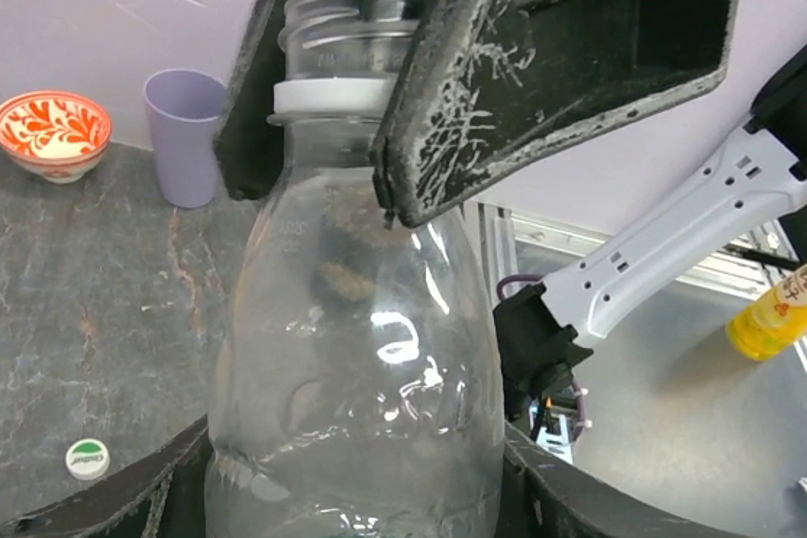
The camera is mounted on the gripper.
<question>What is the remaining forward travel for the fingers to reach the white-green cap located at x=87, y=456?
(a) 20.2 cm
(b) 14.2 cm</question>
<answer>(b)</answer>
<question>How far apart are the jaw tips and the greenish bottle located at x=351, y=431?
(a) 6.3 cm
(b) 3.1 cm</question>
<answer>(a)</answer>
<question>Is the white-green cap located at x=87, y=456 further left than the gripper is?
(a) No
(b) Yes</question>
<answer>(b)</answer>
